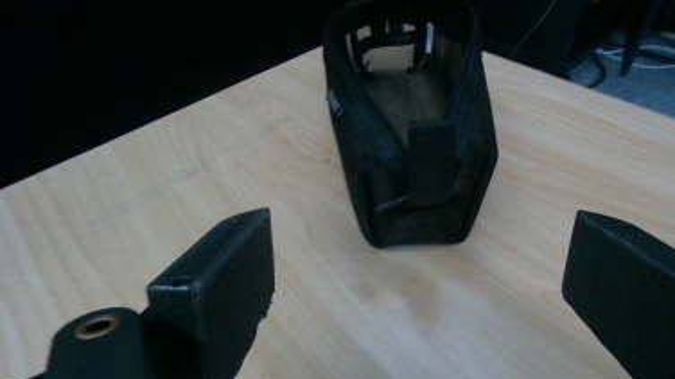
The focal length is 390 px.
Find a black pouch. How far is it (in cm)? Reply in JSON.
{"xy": [410, 112], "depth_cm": 29.8}
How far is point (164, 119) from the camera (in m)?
0.312
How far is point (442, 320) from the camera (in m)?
0.183
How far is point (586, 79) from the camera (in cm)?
142.8
